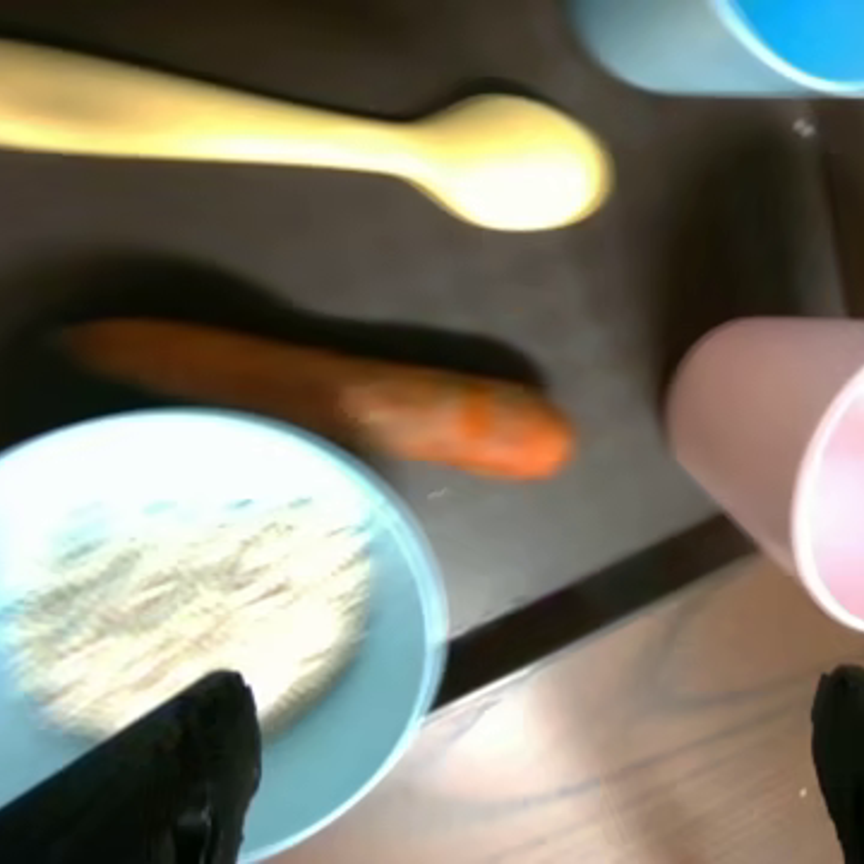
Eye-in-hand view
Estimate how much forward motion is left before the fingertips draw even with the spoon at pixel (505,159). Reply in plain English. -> Around 148 mm forward.
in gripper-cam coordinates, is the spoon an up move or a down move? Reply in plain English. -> Up, as the camera sees it.
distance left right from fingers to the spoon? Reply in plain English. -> About 6 mm to the left.
